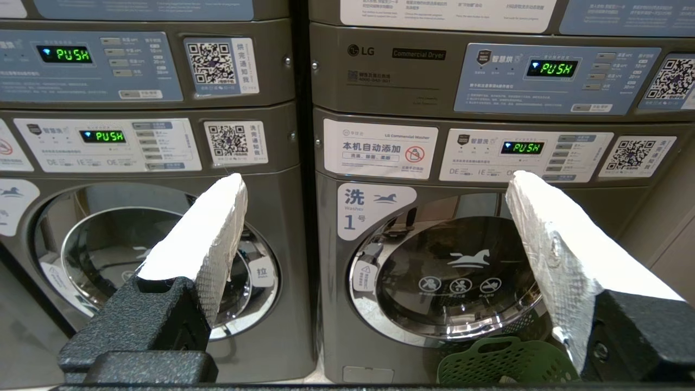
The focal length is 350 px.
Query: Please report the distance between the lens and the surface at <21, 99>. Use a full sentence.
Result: The camera depth at the surface at <21, 99> is 54.6 cm.
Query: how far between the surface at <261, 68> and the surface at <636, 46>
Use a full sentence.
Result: The distance from the surface at <261, 68> to the surface at <636, 46> is 54.5 cm.
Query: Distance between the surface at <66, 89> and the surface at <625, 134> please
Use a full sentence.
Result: The distance of the surface at <66, 89> from the surface at <625, 134> is about 90.7 cm.
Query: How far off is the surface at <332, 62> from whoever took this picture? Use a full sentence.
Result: The image puts the surface at <332, 62> at a depth of 53.3 cm.
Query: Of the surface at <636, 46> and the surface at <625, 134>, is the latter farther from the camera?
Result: Yes.
